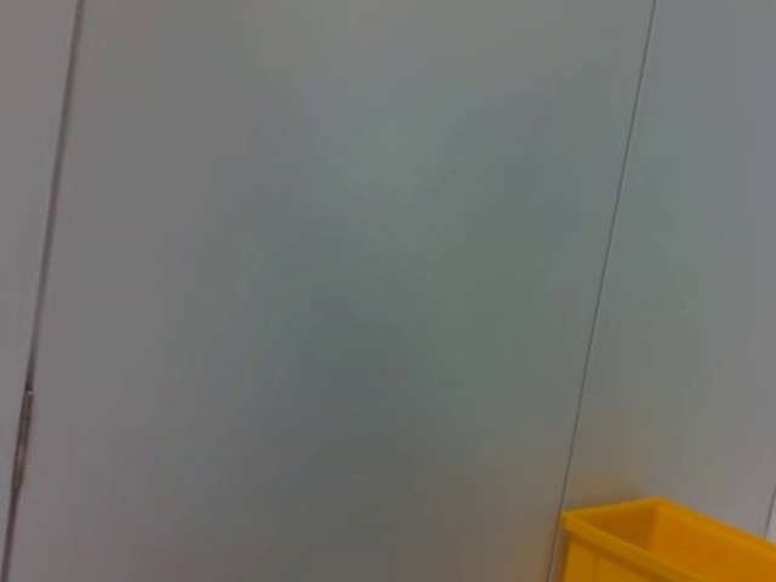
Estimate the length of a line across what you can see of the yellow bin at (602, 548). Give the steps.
Real size ≈ 15.8 cm
Edges: (569, 540), (762, 540)
Apparent size = 762 - 569 = 193 px
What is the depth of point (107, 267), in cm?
34.5
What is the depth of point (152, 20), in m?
0.341
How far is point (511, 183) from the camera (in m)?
0.491
